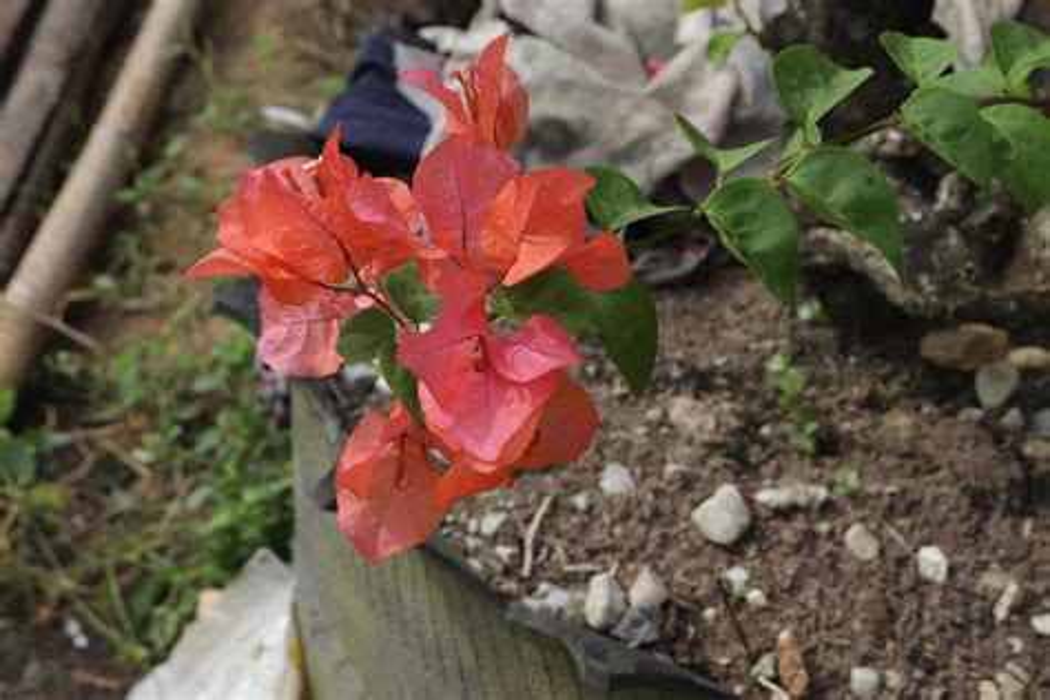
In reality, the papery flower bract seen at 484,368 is 3.7 centimetres wide.
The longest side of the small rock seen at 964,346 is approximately 3.2 centimetres.
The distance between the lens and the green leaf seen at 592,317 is 55.0 centimetres.
